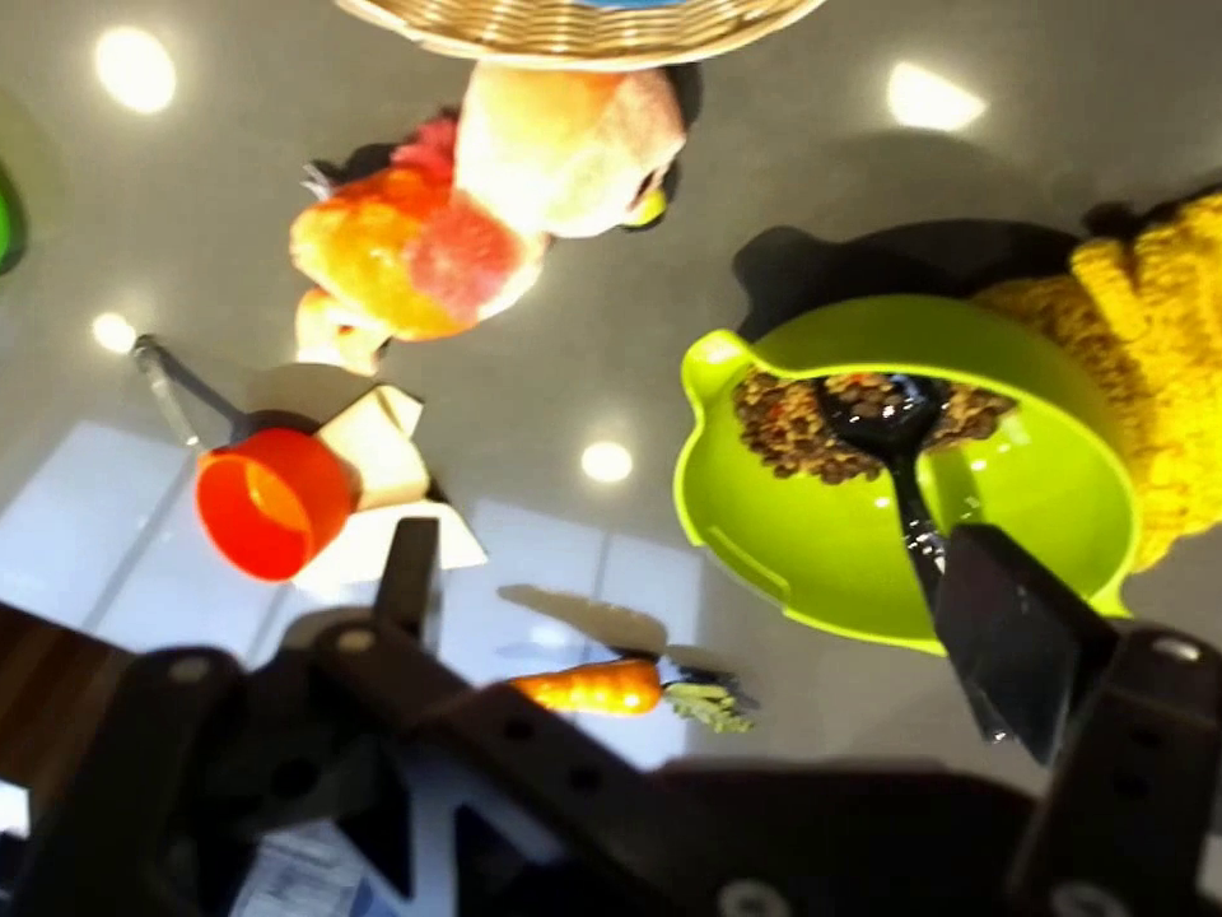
> Width of the red cup at (271, 482) please. I need it in mm. Answer in a sentence.
The real-world width of the red cup at (271, 482) is close to 94 mm.
> Could you check which is nearer to the camera, the lime green bowl at (803, 533) or the red cup at (271, 482)? Answer in a sentence.
Between the lime green bowl at (803, 533) and the red cup at (271, 482), the one that comes first in depth is the lime green bowl.
> What's the distance from my viewpoint to the black spoon at (882, 431)? I need it in mm. Answer in a sentence.
The distance from the camera to the black spoon at (882, 431) comes out to 445 mm.
